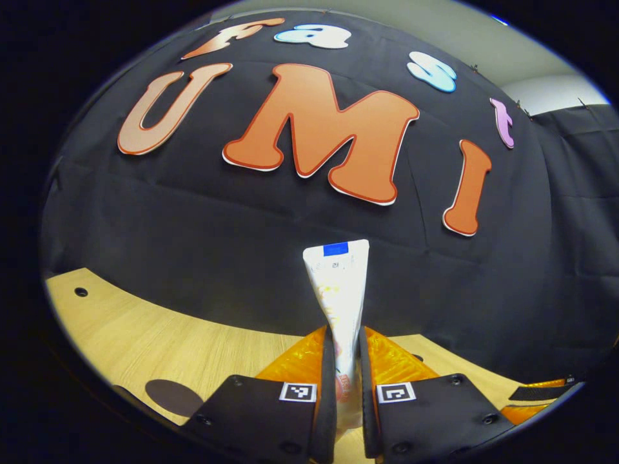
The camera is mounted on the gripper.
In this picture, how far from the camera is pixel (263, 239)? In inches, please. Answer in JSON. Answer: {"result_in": 16.0}
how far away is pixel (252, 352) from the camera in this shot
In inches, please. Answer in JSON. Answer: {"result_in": 14.6}
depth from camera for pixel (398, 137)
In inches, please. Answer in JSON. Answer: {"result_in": 16.1}
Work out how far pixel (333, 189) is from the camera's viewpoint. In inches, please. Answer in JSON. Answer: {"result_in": 16.2}
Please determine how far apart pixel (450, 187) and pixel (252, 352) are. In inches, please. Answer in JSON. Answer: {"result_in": 26.6}
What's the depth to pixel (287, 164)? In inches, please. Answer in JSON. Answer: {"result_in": 15.5}
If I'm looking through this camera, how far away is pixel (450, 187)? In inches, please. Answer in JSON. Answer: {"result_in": 17.6}
